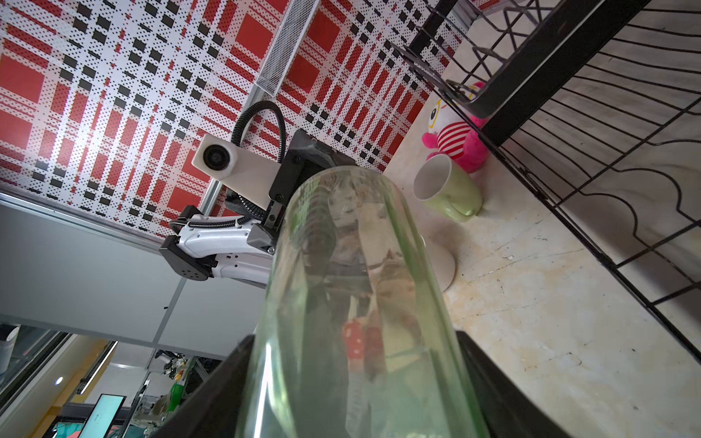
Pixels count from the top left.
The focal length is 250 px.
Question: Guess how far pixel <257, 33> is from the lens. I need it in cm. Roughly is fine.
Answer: 63 cm.

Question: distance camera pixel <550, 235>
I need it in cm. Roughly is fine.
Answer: 33 cm.

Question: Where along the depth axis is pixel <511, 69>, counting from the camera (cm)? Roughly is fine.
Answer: 16 cm.

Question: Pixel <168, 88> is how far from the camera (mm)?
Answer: 629 mm.

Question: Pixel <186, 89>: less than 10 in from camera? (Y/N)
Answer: N.

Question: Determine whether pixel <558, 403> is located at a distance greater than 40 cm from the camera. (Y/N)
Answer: N.

